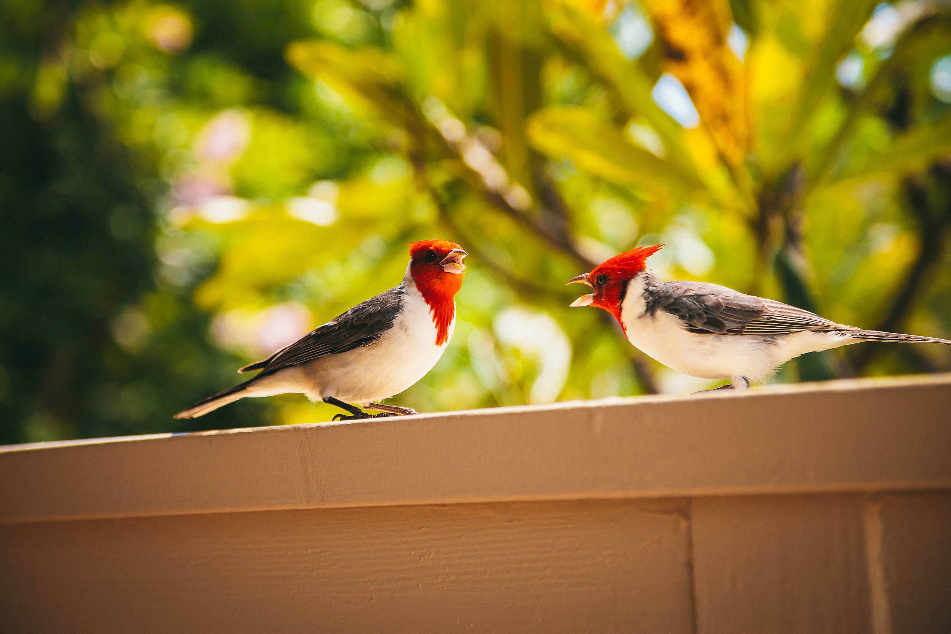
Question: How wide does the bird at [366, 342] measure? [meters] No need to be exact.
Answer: Something like 0.06 m.

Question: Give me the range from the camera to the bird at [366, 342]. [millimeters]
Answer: Roughly 408 mm.

